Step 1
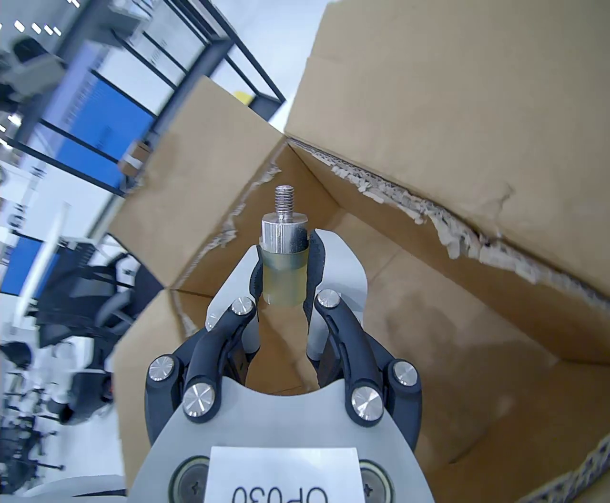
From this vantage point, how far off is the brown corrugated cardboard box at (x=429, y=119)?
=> approximately 12.3 cm
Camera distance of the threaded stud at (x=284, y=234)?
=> approximately 11.2 cm
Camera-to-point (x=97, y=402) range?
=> approximately 163.8 cm
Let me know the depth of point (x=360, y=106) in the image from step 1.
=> approximately 15.9 cm
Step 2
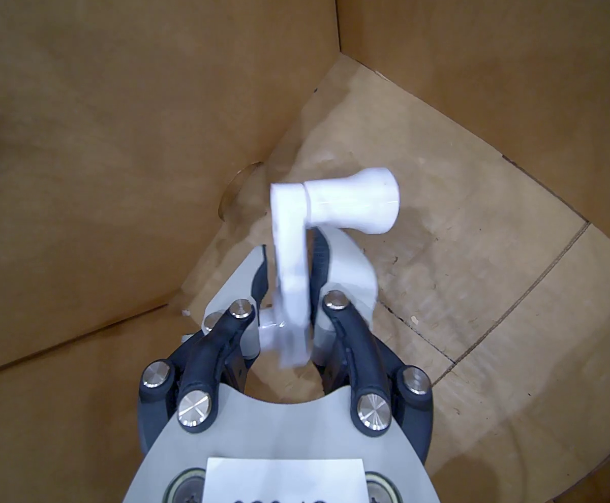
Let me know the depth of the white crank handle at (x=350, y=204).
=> approximately 10.4 cm
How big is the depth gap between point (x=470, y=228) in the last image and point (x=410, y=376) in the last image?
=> approximately 6.7 cm
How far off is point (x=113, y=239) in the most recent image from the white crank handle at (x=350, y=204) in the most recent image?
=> approximately 10.1 cm
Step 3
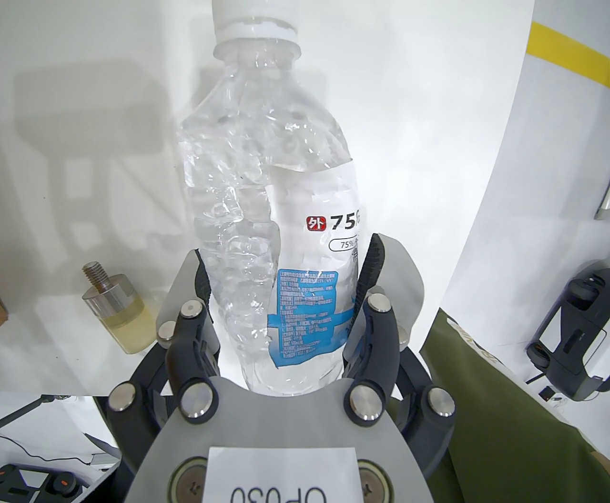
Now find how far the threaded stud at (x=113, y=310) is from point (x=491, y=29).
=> approximately 26.7 cm
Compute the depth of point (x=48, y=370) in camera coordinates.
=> approximately 17.5 cm
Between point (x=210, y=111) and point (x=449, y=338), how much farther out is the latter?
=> approximately 41.6 cm
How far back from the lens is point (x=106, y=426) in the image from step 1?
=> approximately 182.0 cm
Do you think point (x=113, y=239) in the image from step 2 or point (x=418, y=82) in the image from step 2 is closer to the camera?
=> point (x=113, y=239) in the image from step 2
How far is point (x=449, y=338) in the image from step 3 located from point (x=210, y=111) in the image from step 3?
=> approximately 63.2 cm
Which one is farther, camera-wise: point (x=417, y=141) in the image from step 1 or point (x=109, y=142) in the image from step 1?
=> point (x=109, y=142) in the image from step 1
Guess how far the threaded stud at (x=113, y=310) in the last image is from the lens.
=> approximately 13.5 cm
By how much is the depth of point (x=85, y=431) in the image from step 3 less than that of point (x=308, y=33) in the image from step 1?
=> 114.2 cm
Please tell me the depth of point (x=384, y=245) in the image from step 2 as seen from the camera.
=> approximately 14.9 cm
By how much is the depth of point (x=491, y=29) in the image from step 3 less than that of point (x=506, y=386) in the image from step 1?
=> 8.2 cm
